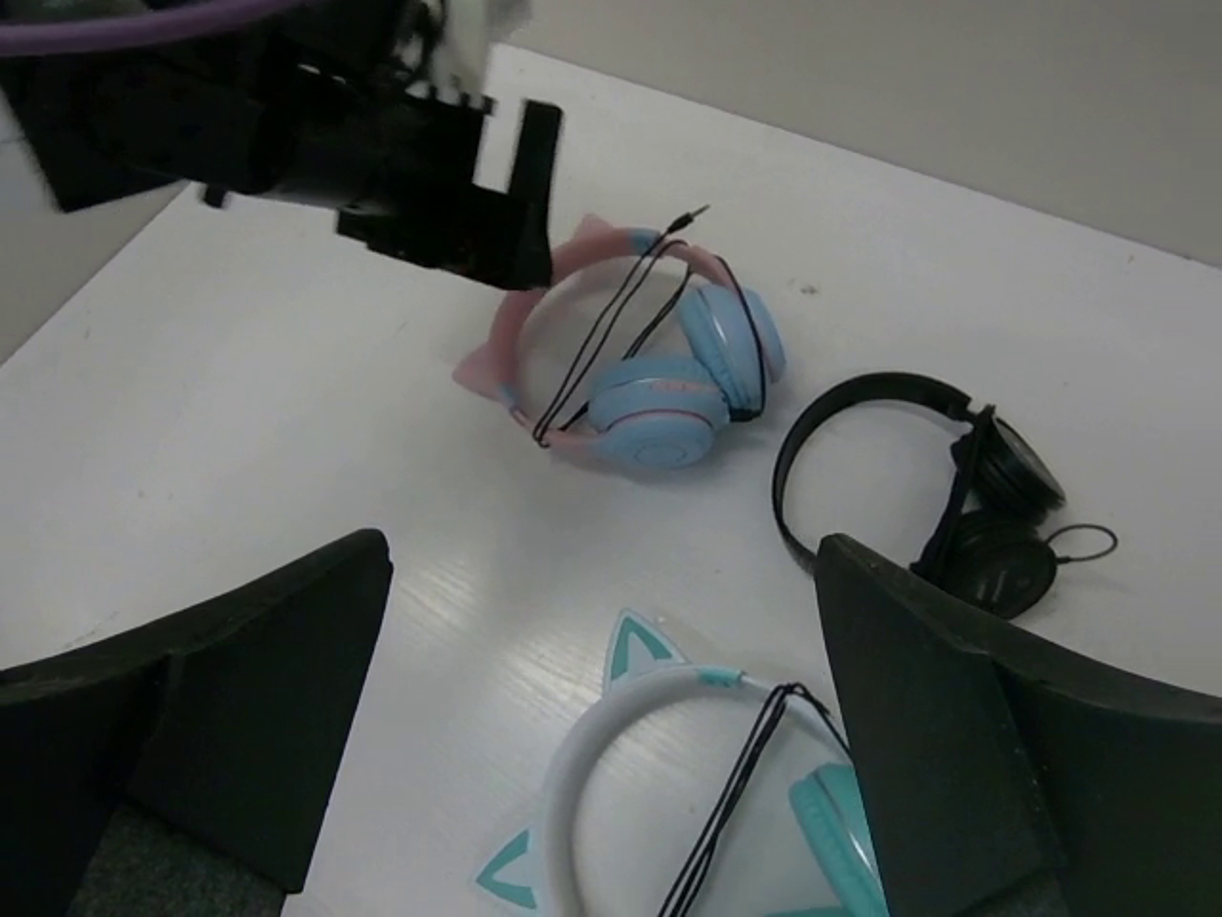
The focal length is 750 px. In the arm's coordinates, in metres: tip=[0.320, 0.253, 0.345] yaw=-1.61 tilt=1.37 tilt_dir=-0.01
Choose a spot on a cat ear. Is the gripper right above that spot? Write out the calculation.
Cat ear: at (638, 648)
Going straight down, the gripper lands at: (702, 749)
Offset right in the image ≈ -0.034 m
Offset up in the image ≈ 0.052 m
Image right, in the arm's axes = (cos(yaw), sin(yaw)) = (cos(-1.61), sin(-1.61)) = (-0.039, -0.999)
Image up, in the arm's axes = (-sin(yaw), cos(yaw)) = (0.999, -0.039)
Move = offset right × image right + offset up × image up = -0.034 × (-0.039, -0.999) + 0.052 × (0.999, -0.039) = (0.053, 0.032) m
Goal = tip + move = (0.320, 0.253) + (0.053, 0.032) = (0.373, 0.285) m
Length of the move = √(0.053² + 0.032²) = 0.062 m
Lined up (within 0.02 m)? 0.062 ≥ 0.02, so no
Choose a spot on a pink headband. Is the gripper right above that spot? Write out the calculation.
Pink headband: at (489, 367)
Going straight down, the gripper lands at: (702, 749)
Offset right in the image ≈ -0.144 m
Offset up in the image ≈ 0.260 m
Image right, in the arm's axes = (cos(yaw), sin(yaw)) = (cos(-1.61), sin(-1.61)) = (-0.039, -0.999)
Image up, in the arm's axes = (-sin(yaw), cos(yaw)) = (0.999, -0.039)
Move = offset right × image right + offset up × image up = -0.144 × (-0.039, -0.999) + 0.260 × (0.999, -0.039) = (0.265, 0.134) m
Goal = tip + move = (0.320, 0.253) + (0.265, 0.134) = (0.585, 0.387) m
Length of the move = √(0.265² + 0.134²) = 0.297 m
Lined up (within 0.02 m)? 0.297 ≥ 0.02, so no
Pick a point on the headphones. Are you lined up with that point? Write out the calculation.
Headphones: at (986, 554)
Going straight down, the gripper lands at: (702, 749)
Offset right in the image ≈ 0.161 m
Offset up in the image ≈ 0.091 m
Image right, in the arm's axes = (cos(yaw), sin(yaw)) = (cos(-1.61), sin(-1.61)) = (-0.039, -0.999)
Image up, in the arm's axes = (-sin(yaw), cos(yaw)) = (0.999, -0.039)
Move = offset right × image right + offset up × image up = 0.161 × (-0.039, -0.999) + 0.091 × (0.999, -0.039) = (0.085, -0.164) m
Goal = tip + move = (0.320, 0.253) + (0.085, -0.164) = (0.405, 0.089) m
Length of the move = √(0.085² + (-0.164)²) = 0.185 m
Lined up (within 0.02 m)? 0.185 ≥ 0.02, so no
